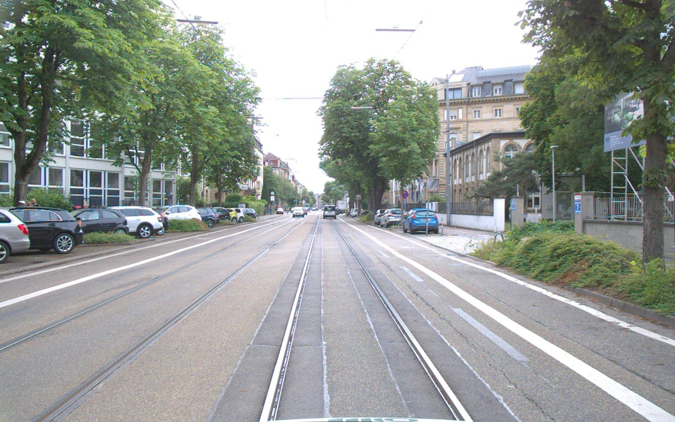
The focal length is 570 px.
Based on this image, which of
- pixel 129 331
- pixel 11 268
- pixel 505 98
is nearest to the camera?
pixel 129 331

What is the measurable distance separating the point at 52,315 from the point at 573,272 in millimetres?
9882

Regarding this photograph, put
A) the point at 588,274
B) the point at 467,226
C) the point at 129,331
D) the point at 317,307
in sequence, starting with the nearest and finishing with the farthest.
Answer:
the point at 129,331, the point at 317,307, the point at 588,274, the point at 467,226

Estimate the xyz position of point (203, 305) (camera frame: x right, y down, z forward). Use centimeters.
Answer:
(-214, 143, 871)

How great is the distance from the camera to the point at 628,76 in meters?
10.6

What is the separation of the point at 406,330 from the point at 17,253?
493 inches

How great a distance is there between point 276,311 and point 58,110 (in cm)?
1942

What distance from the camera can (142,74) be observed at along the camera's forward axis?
67.2 ft

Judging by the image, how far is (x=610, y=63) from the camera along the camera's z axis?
1082cm

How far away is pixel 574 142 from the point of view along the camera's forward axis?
33.3 metres

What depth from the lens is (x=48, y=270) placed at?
14005 mm

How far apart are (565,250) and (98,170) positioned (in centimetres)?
4124

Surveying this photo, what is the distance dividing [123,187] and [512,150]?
34844mm

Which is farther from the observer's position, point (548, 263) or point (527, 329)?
point (548, 263)

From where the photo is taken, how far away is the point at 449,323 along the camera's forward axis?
757 cm

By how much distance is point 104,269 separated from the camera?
1384cm

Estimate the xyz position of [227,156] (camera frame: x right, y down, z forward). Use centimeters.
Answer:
(-1031, -437, 5078)

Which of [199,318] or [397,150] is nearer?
[199,318]

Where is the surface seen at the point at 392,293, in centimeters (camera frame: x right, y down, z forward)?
(87, 145, 1002)

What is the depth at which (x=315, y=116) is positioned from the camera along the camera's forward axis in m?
58.1

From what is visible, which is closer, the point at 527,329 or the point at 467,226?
the point at 527,329

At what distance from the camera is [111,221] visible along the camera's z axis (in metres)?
24.6

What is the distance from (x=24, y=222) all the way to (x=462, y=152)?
5398 centimetres
